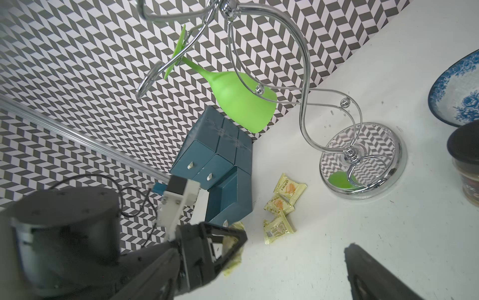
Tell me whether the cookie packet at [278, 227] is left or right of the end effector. Right
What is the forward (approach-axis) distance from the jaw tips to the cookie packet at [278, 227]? 7.9 in
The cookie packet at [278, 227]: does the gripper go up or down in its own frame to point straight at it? Down
